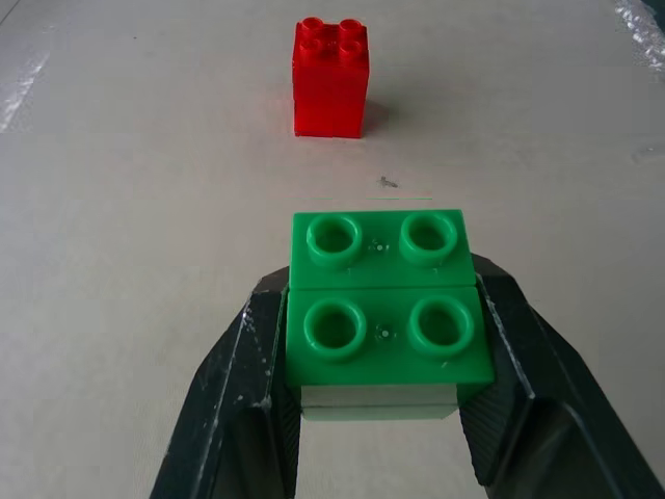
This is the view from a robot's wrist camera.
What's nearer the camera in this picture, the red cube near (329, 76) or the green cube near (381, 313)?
green cube
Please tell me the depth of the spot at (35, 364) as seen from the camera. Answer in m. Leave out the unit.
0.119
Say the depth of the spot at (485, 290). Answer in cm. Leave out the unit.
6.5
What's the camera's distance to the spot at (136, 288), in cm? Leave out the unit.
13.0
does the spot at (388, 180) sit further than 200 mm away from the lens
No.
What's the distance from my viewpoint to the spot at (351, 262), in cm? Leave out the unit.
6.6
